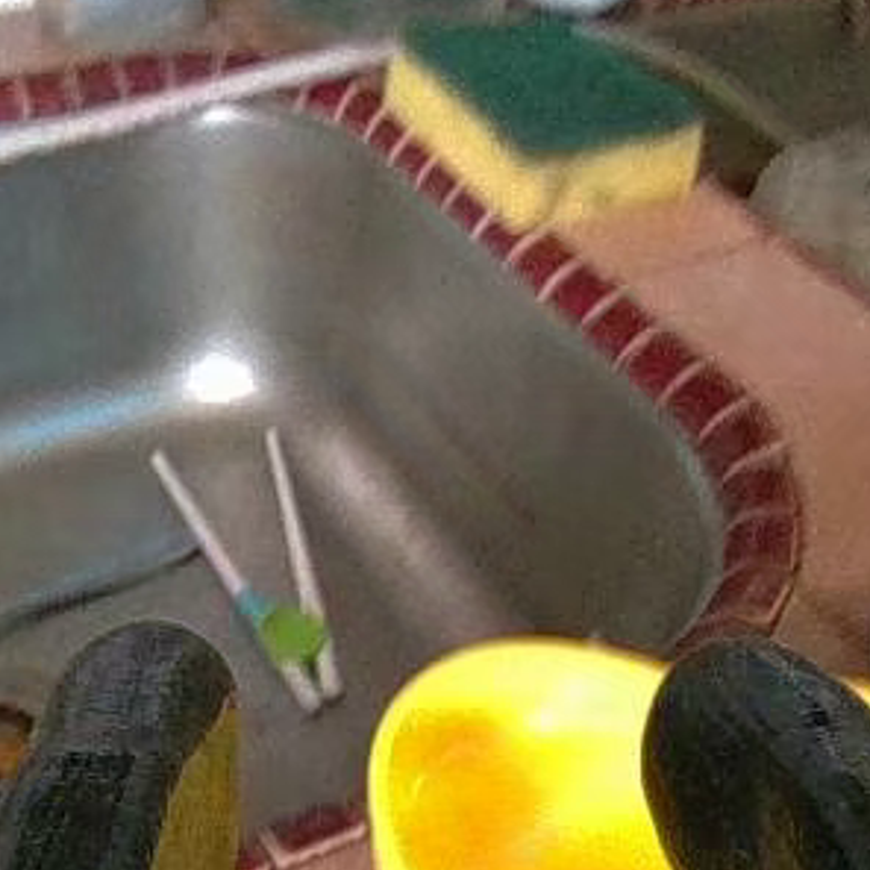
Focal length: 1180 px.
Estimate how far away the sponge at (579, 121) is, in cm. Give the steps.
Real size: about 9.7 cm
Edges: (407, 126), (698, 118)
Apparent size = sqrt((698 - 407)^2 + (126 - 118)^2) = 291 px
Depth = focal length * real size / apparent size = 1180 * 9.7 / 291 = 39.3 cm
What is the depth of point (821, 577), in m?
0.269
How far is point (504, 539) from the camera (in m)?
0.428
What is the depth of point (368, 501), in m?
0.495
